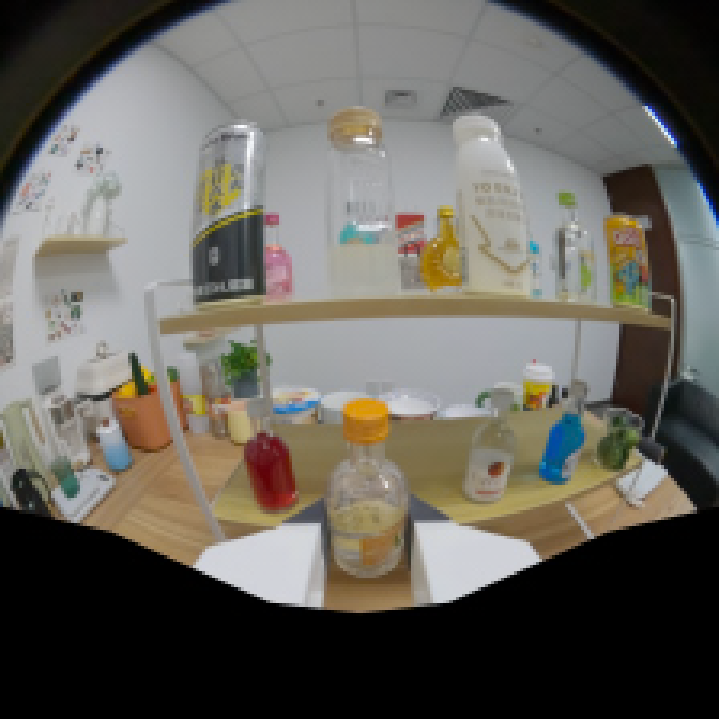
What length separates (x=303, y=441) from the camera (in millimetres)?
335

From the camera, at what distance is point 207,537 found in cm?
32.1

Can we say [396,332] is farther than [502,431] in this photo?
Yes

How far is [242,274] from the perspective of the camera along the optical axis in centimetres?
16.2

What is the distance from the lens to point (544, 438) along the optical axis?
28.8cm

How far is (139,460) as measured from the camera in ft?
1.622

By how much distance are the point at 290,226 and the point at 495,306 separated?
2.046 metres

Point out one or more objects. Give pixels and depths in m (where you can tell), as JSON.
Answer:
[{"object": "small clear bottle", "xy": [367, 511]}, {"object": "tall glass jar", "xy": [361, 200]}, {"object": "wooden two-tier shelf", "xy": [402, 312], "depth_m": 0.147}, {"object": "blue bottle", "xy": [560, 444], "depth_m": 0.198}, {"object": "red bottle", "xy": [271, 470], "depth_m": 0.197}, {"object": "black can", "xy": [229, 216], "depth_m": 0.148}]

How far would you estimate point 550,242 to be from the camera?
1.782 meters

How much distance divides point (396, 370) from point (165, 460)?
1.752 m

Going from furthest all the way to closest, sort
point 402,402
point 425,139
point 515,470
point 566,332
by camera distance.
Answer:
point 566,332 > point 425,139 > point 402,402 > point 515,470

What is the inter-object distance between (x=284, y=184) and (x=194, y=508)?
214.5cm

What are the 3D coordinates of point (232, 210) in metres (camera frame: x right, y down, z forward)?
(-0.082, -0.097, 0.148)

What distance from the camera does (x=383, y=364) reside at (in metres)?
2.088

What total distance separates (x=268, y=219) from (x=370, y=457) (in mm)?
270

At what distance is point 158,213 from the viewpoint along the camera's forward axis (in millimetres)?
889

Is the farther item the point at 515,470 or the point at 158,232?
the point at 158,232

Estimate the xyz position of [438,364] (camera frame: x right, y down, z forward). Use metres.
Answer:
(0.595, 0.022, 2.074)
